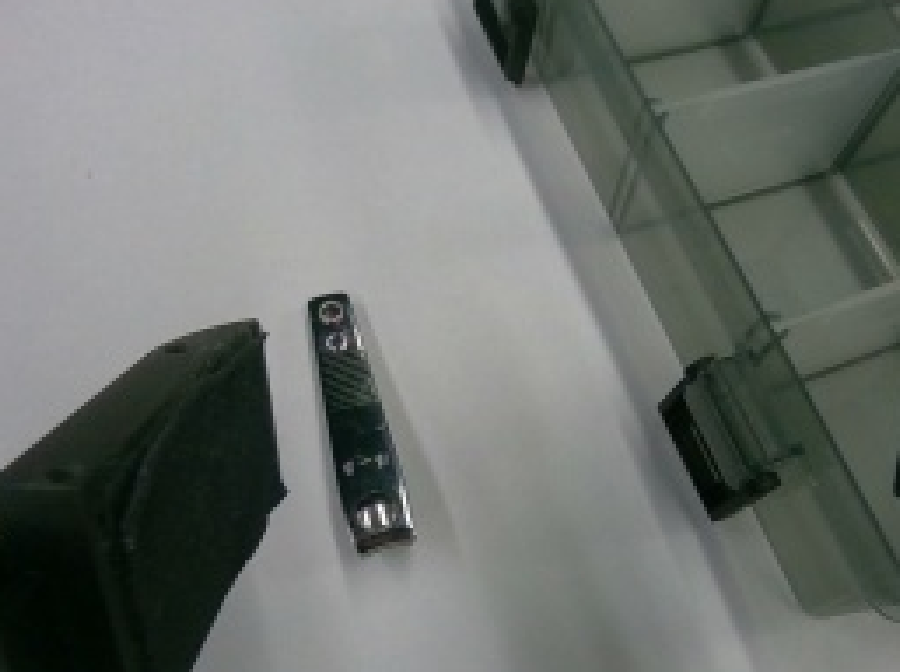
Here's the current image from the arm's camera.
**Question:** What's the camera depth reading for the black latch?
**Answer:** 13.9 centimeters

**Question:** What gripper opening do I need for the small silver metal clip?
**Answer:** 1.1 centimeters

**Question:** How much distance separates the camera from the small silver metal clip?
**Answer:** 14.9 centimeters

